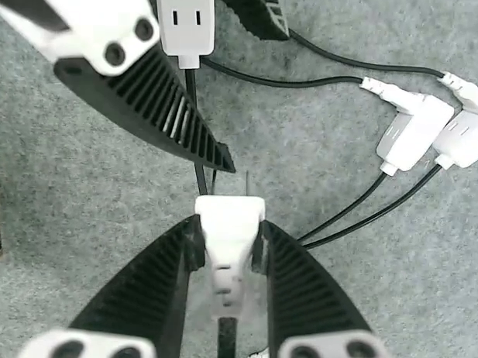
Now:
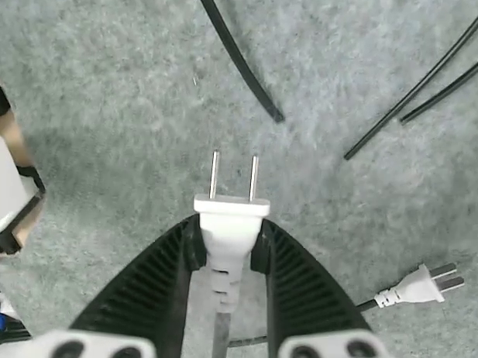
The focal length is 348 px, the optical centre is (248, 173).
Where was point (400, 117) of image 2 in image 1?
hidden
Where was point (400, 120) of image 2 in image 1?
hidden
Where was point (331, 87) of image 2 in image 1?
hidden
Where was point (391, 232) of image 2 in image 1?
hidden
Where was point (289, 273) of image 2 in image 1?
on the gripper
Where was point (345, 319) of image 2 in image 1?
on the gripper
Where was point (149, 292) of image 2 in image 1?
on the gripper
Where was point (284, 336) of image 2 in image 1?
on the gripper
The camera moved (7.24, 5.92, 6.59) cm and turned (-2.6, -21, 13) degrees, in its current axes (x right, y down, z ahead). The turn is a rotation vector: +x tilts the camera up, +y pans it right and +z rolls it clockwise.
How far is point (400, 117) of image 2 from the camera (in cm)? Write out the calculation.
Match in image 1: hidden, so can't triangulate
Estimated depth: about 17.9 cm
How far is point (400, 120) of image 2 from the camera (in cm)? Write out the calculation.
Match in image 1: hidden, so can't triangulate
Estimated depth: about 18.0 cm
